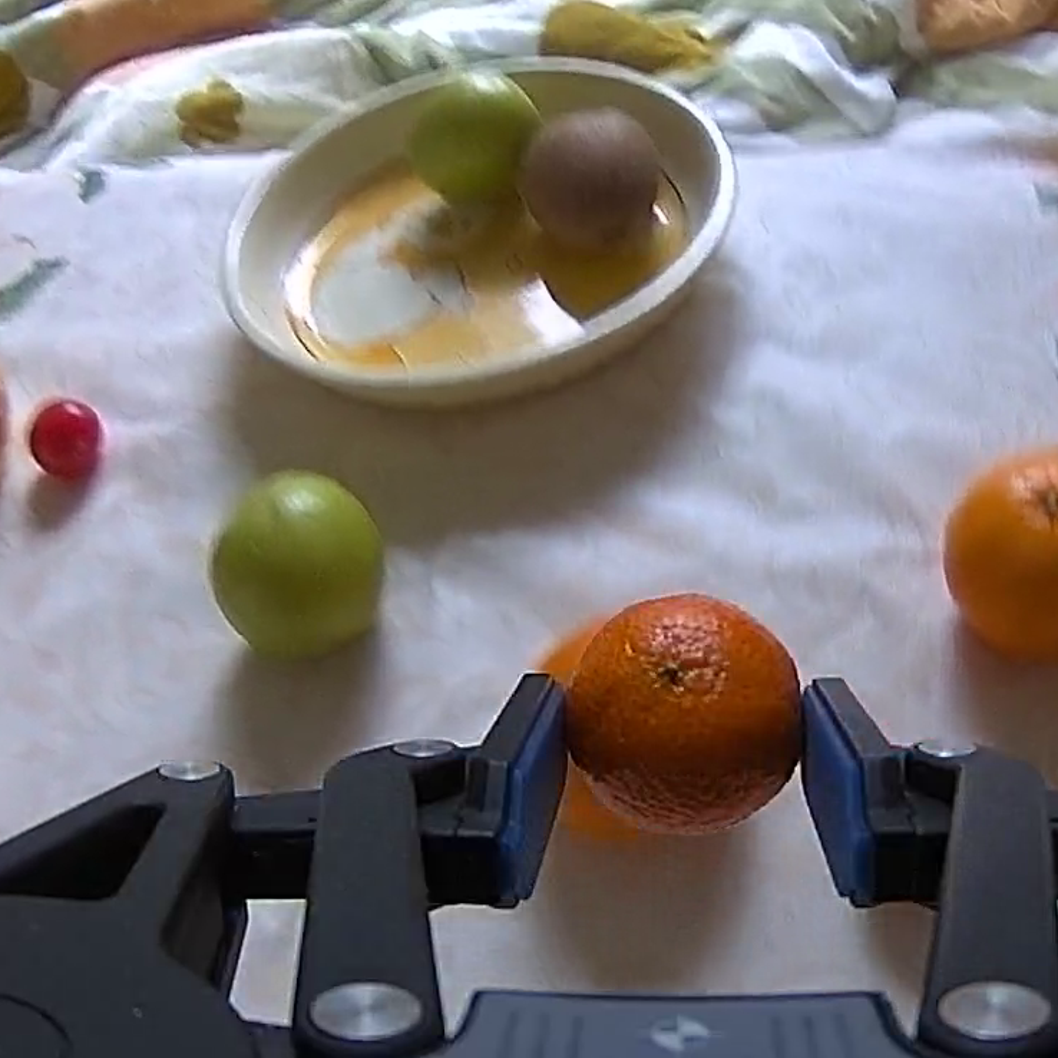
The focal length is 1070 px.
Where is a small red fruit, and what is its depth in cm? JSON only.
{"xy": [68, 430], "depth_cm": 34.1}
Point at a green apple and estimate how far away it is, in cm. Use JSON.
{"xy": [298, 546], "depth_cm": 27.2}
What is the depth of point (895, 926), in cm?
23.4
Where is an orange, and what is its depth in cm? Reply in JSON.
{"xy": [1047, 554], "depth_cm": 25.1}
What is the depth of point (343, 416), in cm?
35.8
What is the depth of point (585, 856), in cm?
25.2
